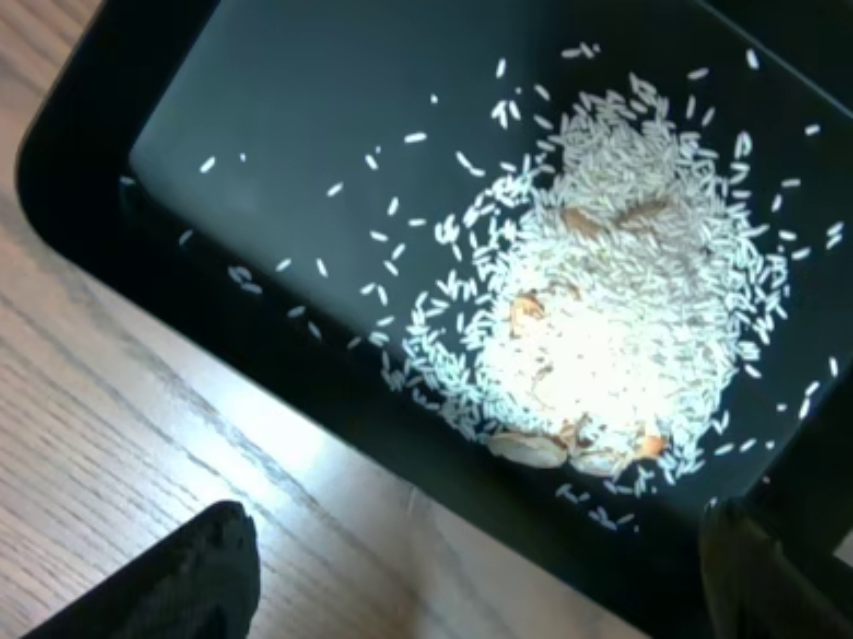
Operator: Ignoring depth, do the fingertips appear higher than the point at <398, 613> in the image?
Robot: Yes.
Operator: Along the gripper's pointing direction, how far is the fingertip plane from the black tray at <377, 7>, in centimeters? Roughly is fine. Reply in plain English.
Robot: Depth-wise, along the approach, the black tray at <377, 7> lies in front of the fingers by 18 cm.
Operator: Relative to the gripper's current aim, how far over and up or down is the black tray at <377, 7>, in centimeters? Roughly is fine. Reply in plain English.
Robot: To line the gripper up with the black tray at <377, 7>, it should move 3 cm left and 5 cm up.
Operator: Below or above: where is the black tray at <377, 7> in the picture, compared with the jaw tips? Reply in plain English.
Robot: In the picture, the black tray at <377, 7> is above the jaw tips.
